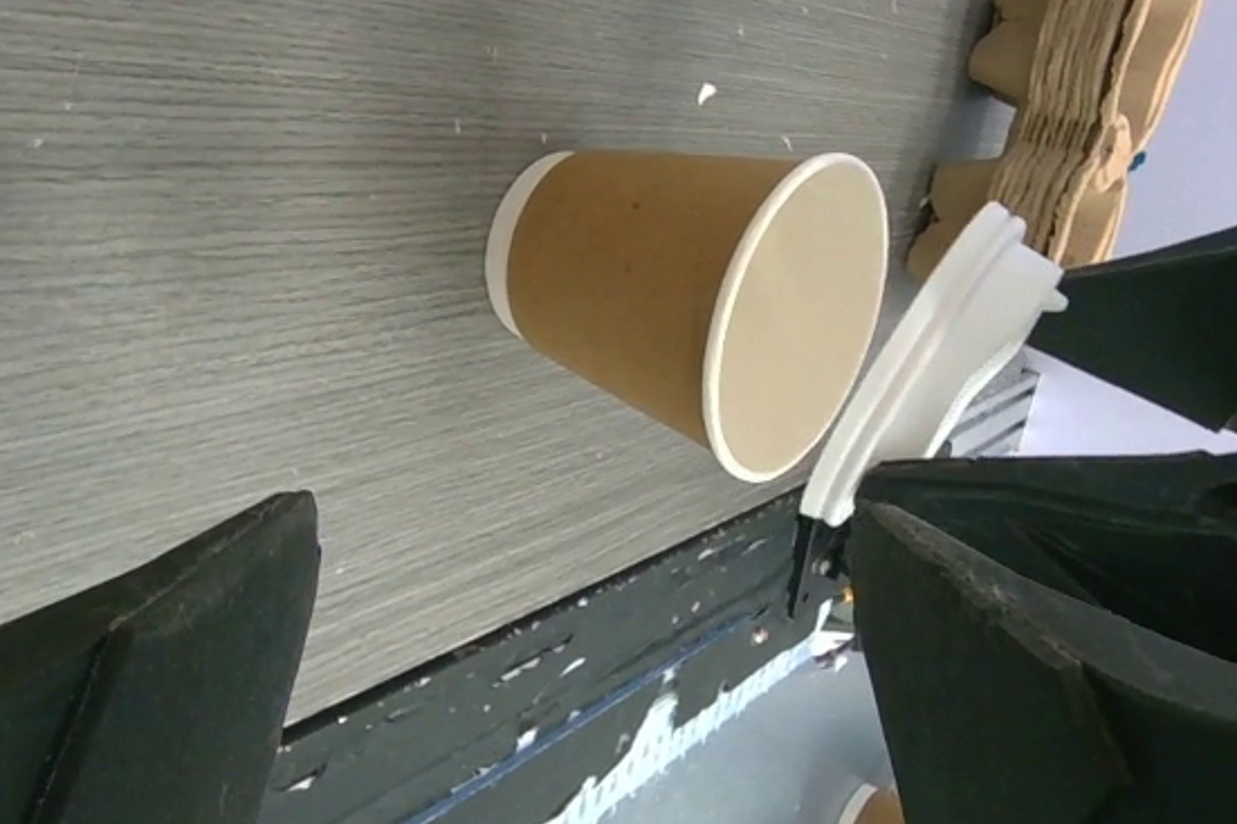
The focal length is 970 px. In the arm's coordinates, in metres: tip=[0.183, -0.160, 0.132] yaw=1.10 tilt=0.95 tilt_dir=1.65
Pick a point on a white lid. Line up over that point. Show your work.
White lid: pixel (984, 297)
Where the gripper would land: (178, 328)
Offset right in the image ≈ 0.109 m
Offset up in the image ≈ 0.009 m
Image right, in the arm's axes = (cos(yaw), sin(yaw)) = (cos(1.10), sin(1.10)) = (0.454, 0.891)
Image up, in the arm's axes = (-sin(yaw), cos(yaw)) = (-0.891, 0.454)
Move = offset right * image right + offset up * image up = 0.109 * (0.454, 0.891) + 0.009 * (-0.891, 0.454) = (0.041, 0.101) m
Goal = tip + move = (0.183, -0.160) + (0.041, 0.101) = (0.224, -0.059) m
Length of the move = sqrt(0.041^2 + 0.101^2) = 0.109 m
Lined up before the move (within 0.02 m)? 0.109 >= 0.02, so no
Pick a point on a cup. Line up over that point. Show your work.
Cup: pixel (685, 268)
Where the gripper would land: (178, 328)
Offset right in the image ≈ 0.087 m
Offset up in the image ≈ 0.008 m
Image right, in the arm's axes = (cos(yaw), sin(yaw)) = (cos(1.10), sin(1.10)) = (0.454, 0.891)
Image up, in the arm's axes = (-sin(yaw), cos(yaw)) = (-0.891, 0.454)
Move = offset right * image right + offset up * image up = 0.087 * (0.454, 0.891) + 0.008 * (-0.891, 0.454) = (0.032, 0.081) m
Goal = tip + move = (0.183, -0.160) + (0.032, 0.081) = (0.215, -0.079) m
Length of the move = sqrt(0.032^2 + 0.081^2) = 0.087 m
Lined up before the move (within 0.02 m)? 0.087 >= 0.02, so no
